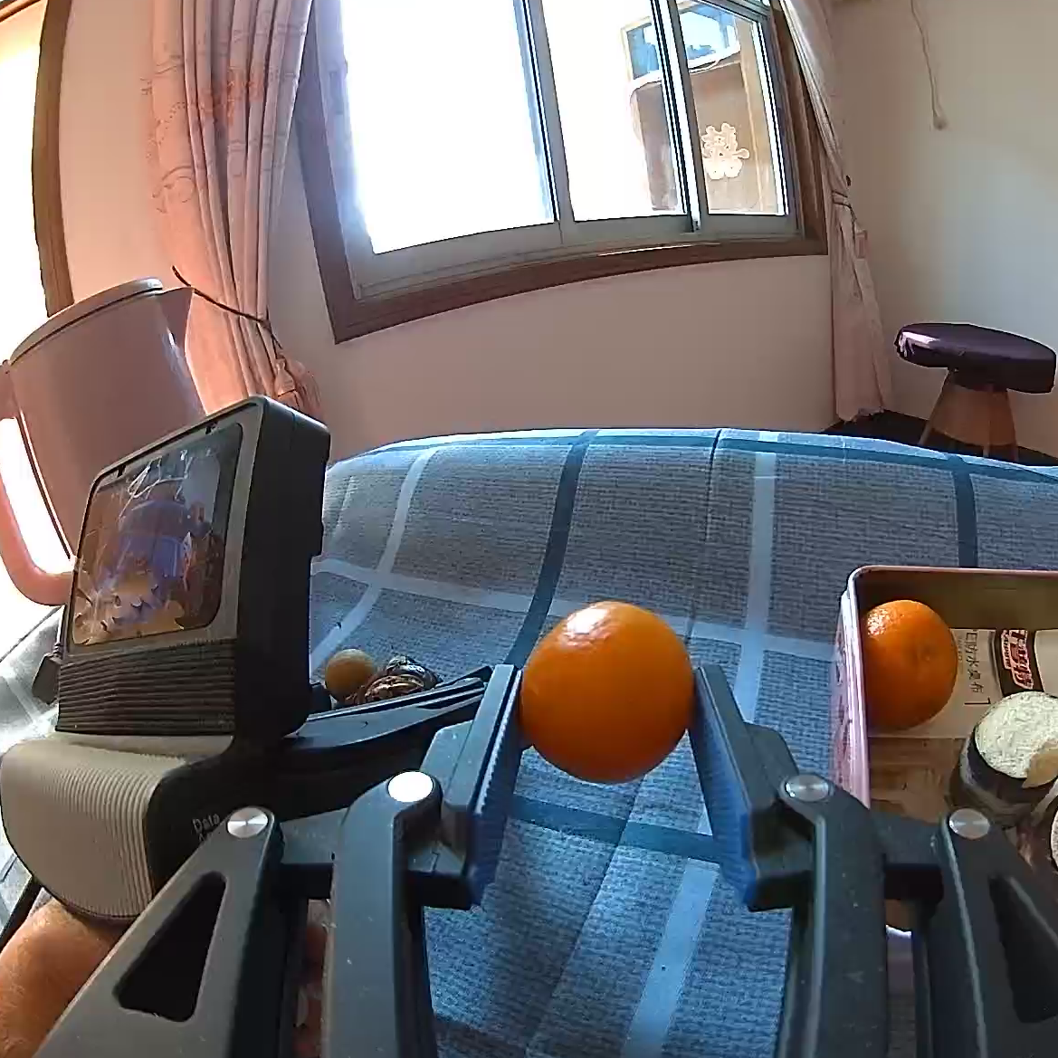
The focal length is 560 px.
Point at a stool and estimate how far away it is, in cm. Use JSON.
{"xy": [991, 365], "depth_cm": 138.1}
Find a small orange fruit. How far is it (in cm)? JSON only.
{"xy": [608, 680], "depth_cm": 10.3}
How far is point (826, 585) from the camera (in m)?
0.243
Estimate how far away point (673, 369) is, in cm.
154.9
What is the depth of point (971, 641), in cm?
20.4
